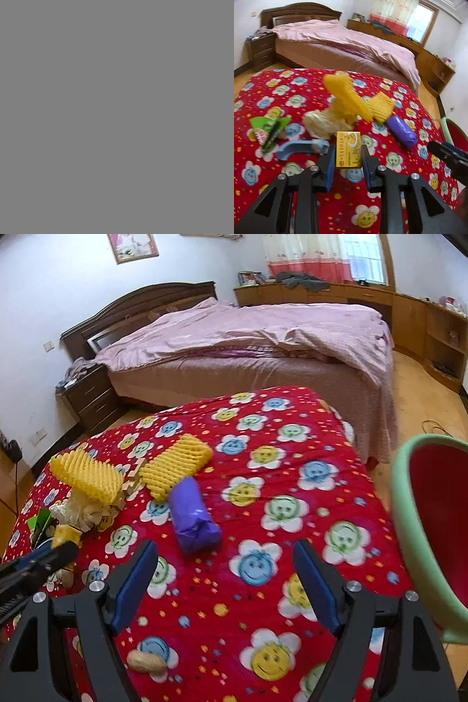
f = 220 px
Tell me how far it is between the spot at pixel 320,393 and the peanut at 147,662. Round it.
Roughly 31in.
distance camera the purple wrapped packet at 192,516
Round it.
Maybe 7in.
Is the peanut at 147,662 in excess of 2.8in from the lens?
yep
